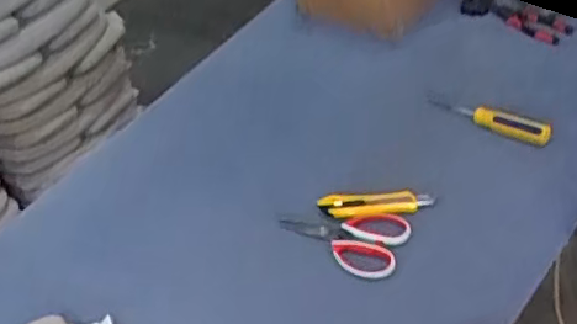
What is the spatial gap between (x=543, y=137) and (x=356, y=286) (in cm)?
34.3

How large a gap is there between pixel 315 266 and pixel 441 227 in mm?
183

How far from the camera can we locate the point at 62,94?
6.414 ft

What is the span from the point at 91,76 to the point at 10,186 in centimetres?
43.2

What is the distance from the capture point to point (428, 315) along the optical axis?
2.965 ft

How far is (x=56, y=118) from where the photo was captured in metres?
2.019

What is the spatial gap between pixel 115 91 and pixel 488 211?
1449 mm

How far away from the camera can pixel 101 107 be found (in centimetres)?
214.1

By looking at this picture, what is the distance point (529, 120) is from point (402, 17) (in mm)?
346

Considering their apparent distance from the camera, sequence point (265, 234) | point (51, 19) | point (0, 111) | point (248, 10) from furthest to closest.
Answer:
point (248, 10), point (0, 111), point (51, 19), point (265, 234)

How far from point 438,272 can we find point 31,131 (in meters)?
1.438

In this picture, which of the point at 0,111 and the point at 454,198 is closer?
the point at 454,198

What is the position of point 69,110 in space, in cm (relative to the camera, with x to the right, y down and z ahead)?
(-62.7, -14.8, 203.8)

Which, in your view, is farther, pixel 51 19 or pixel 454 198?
pixel 51 19

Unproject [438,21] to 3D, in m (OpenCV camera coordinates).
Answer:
(0.282, -0.264, 1.329)

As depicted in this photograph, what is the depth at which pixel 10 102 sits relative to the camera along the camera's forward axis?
1.899 m

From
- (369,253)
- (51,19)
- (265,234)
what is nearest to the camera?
(369,253)

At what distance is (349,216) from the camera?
0.979 metres

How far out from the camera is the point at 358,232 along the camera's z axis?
3.185 ft

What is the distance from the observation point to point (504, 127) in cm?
102.3

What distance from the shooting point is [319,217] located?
3.239 feet

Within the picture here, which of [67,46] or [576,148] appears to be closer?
[576,148]

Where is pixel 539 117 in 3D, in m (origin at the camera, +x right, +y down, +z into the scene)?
(0.365, -0.065, 1.025)
